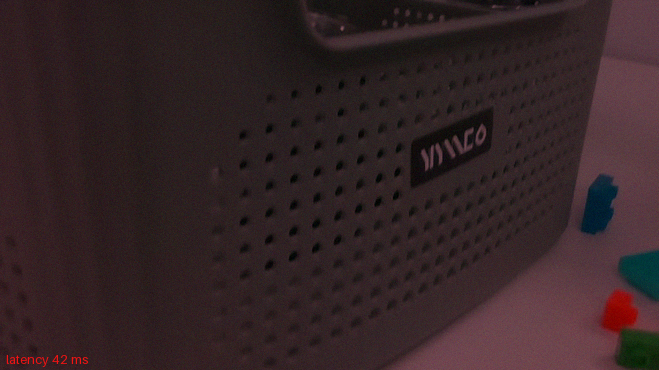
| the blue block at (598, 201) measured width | 0.7 inches |
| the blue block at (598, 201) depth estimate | 17.7 inches |
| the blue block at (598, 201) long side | 1.6 inches |
